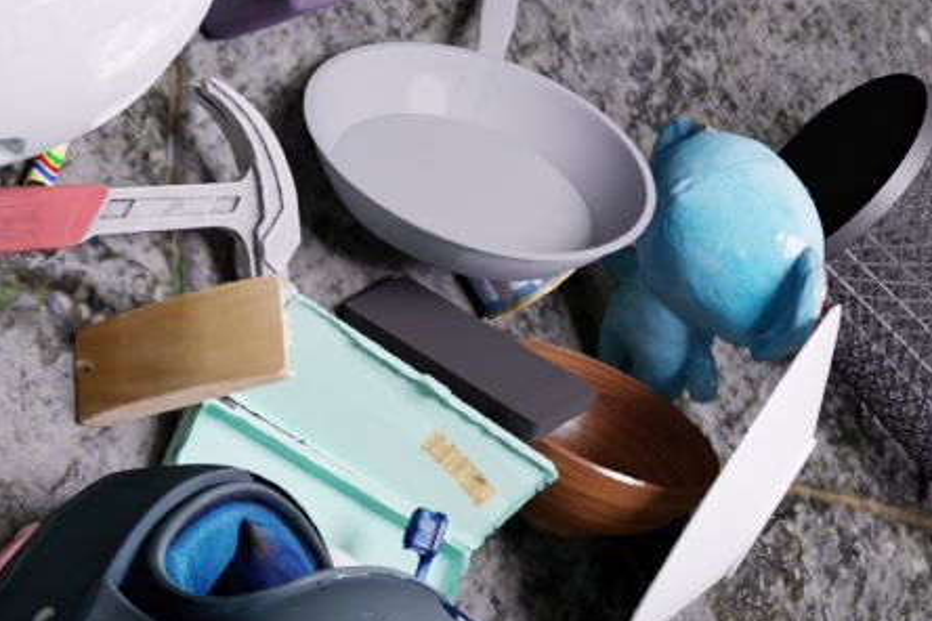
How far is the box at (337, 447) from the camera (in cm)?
97.5
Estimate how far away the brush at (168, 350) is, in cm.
91.7
